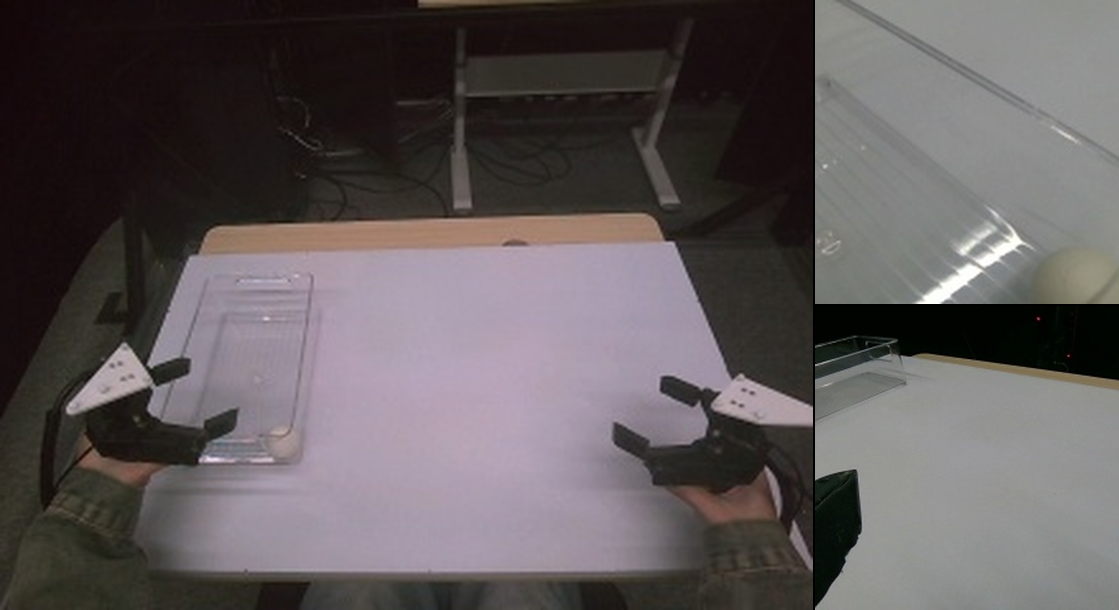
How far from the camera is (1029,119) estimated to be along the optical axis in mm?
192

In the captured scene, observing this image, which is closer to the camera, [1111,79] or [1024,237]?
[1024,237]

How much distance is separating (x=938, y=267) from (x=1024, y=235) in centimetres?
4.9

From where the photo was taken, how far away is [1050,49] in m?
0.37

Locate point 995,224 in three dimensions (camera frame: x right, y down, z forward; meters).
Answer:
(0.015, 0.039, 0.248)

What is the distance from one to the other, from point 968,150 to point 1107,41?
17.1cm

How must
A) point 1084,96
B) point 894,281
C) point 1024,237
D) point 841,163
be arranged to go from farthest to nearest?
point 1084,96 → point 841,163 → point 1024,237 → point 894,281

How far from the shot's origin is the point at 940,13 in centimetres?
40.3

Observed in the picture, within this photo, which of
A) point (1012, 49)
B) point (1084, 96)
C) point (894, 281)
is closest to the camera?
point (894, 281)

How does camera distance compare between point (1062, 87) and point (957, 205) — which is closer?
point (957, 205)

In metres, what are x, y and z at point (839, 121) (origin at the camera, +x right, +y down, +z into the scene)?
(-0.085, -0.020, 0.300)

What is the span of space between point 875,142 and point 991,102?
10.8 cm

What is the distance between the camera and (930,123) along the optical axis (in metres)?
0.30

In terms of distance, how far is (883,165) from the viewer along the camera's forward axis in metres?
0.27

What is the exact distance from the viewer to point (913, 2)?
0.42m

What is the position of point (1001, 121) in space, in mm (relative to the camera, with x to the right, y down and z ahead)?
(15, -14, 208)

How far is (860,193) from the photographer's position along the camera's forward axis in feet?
0.85

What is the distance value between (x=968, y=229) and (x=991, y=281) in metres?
0.03

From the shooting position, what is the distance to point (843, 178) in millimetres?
266

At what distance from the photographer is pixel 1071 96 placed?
32.9cm

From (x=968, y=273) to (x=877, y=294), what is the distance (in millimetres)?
45

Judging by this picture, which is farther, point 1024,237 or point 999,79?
point 999,79

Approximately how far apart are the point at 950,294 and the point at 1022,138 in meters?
0.08
